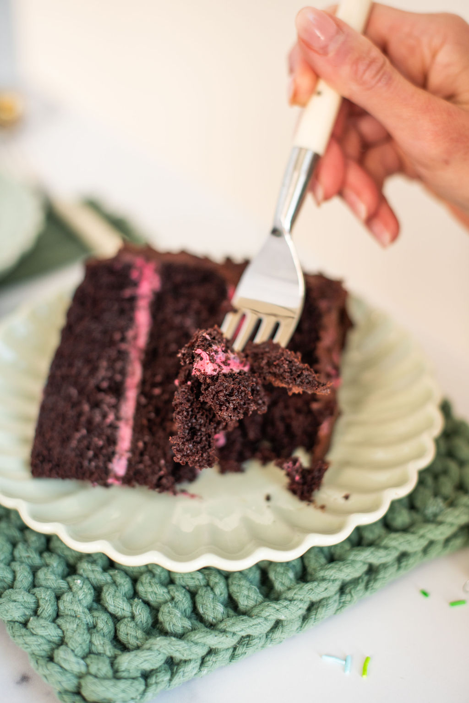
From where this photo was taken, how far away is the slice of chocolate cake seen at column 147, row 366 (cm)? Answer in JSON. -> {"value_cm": 25.8}
